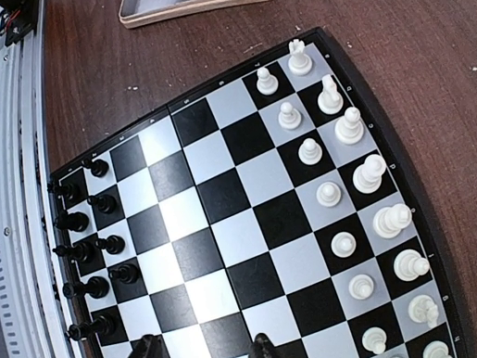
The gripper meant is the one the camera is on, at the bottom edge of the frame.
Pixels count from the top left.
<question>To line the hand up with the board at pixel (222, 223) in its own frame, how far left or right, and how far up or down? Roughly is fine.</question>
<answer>right by 1 centimeter, down by 3 centimeters</answer>
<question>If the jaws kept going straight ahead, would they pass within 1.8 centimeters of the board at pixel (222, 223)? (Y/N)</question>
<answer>N</answer>
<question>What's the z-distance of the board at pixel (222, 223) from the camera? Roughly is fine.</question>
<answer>22 centimeters</answer>
